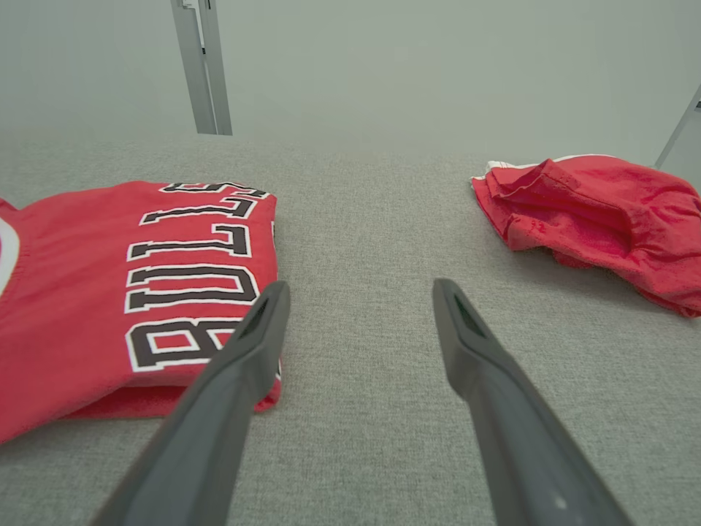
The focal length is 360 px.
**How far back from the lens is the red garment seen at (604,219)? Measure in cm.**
24.0 centimetres.

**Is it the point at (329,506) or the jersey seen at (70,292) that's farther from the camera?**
The jersey seen at (70,292).

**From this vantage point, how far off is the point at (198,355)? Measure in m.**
0.150 metres.

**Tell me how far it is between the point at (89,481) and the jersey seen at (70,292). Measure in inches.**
3.4 inches.

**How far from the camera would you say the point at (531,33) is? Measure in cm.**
64.7 centimetres.

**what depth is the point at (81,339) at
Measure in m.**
0.154 metres.

